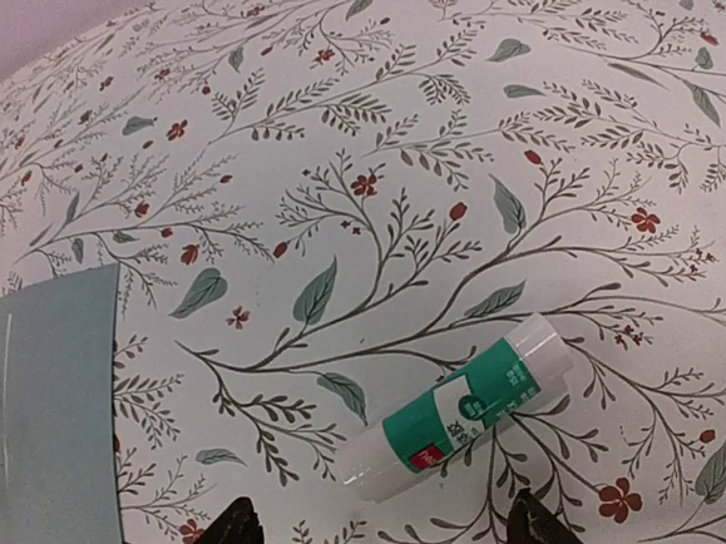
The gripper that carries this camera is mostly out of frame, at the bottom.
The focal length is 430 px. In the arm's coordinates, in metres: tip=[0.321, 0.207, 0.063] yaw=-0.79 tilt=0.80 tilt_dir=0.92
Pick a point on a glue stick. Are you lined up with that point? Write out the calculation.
Glue stick: pixel (523, 366)
Going straight down, the gripper lands at: (406, 491)
Offset right in the picture ~ 0.042 m
Offset up in the picture ~ 0.040 m
Picture right, in the arm's axes = (cos(yaw), sin(yaw)) = (cos(-0.79), sin(-0.79)) = (0.704, -0.710)
Picture up, in the arm's axes = (-sin(yaw), cos(yaw)) = (0.710, 0.704)
Move = offset right * picture right + offset up * picture up = 0.042 * (0.704, -0.710) + 0.040 * (0.710, 0.704) = (0.058, -0.002) m
Goal = tip + move = (0.321, 0.207) + (0.058, -0.002) = (0.379, 0.205) m
Length of the move = sqrt(0.058**2 + (-0.002)**2) = 0.058 m
Lined up (within 0.02 m)? 0.058 >= 0.02, so no
